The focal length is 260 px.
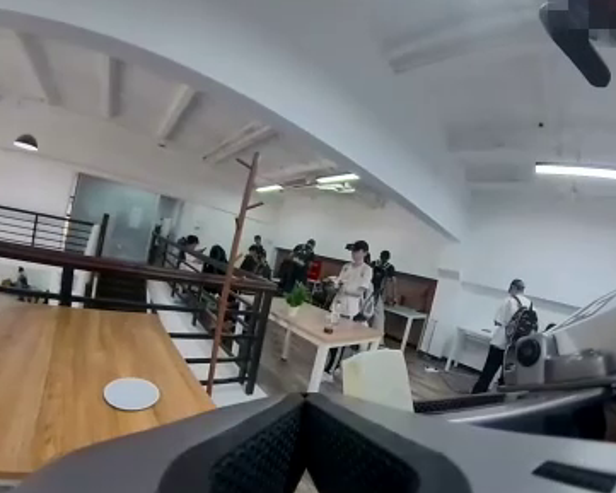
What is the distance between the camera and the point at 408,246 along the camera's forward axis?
180.78 inches

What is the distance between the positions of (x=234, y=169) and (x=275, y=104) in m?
5.34

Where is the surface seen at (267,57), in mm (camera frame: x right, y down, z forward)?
(-278, -1315, 1575)

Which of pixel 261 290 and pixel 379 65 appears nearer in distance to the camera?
pixel 261 290

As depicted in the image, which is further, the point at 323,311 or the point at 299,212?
the point at 299,212

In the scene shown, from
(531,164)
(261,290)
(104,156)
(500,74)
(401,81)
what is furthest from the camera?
(104,156)

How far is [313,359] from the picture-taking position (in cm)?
301.1

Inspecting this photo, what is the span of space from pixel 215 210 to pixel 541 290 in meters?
6.96

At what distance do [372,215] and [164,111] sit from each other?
15.853 feet

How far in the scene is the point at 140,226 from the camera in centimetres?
581.5

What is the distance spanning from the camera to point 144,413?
514mm

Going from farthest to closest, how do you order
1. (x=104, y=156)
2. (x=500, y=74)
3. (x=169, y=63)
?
(x=104, y=156) > (x=500, y=74) > (x=169, y=63)

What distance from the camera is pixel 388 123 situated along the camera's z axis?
2445 millimetres

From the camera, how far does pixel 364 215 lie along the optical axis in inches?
209.55

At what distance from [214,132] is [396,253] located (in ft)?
14.72

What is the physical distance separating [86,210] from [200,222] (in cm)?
282.3

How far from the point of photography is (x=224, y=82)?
4.540ft

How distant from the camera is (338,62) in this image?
6.534 feet

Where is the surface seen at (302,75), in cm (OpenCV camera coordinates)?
(-3.7, -128.6, 176.8)

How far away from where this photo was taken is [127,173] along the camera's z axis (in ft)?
17.24

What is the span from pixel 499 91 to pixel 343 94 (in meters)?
1.78

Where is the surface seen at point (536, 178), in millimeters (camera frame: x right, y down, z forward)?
(3544, -1130, 3218)

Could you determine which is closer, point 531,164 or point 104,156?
point 531,164
